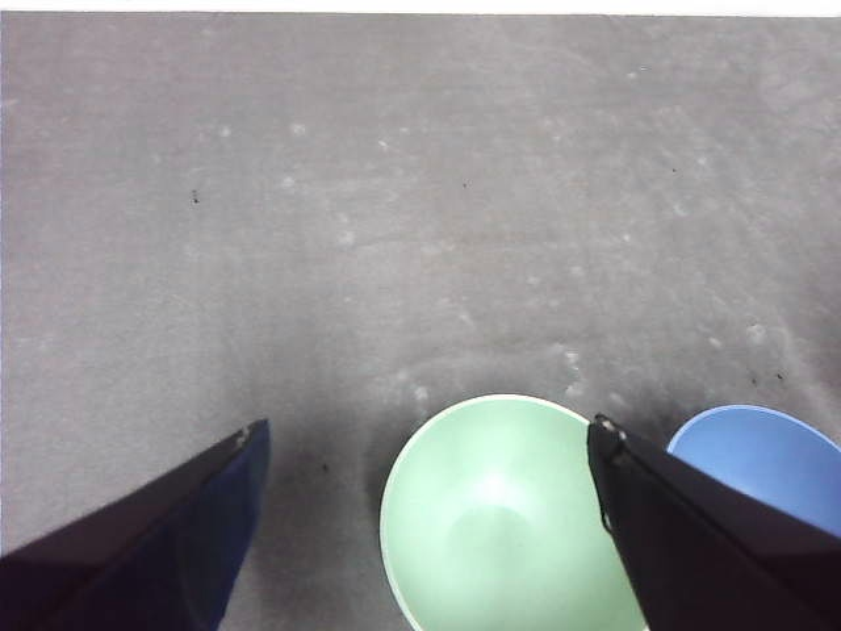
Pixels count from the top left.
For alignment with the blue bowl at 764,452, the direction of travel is right.
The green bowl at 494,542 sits 266 millimetres from the gripper's fingertips.
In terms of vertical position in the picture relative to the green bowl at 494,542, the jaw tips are further up.
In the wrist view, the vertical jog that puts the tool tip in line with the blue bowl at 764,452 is 147 millimetres down.
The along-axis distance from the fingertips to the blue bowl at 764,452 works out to 218 millimetres.
